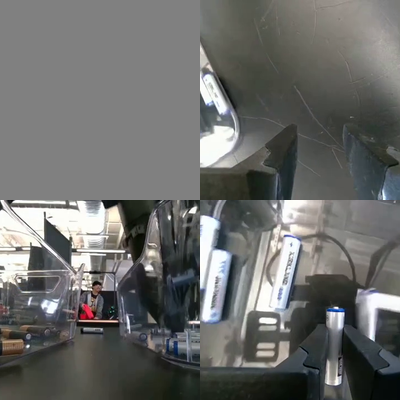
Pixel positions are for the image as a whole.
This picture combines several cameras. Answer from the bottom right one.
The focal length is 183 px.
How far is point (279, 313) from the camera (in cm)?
11.0
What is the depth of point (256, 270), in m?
0.108
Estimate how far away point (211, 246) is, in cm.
9.5
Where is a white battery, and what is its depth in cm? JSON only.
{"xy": [334, 347], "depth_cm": 9.1}
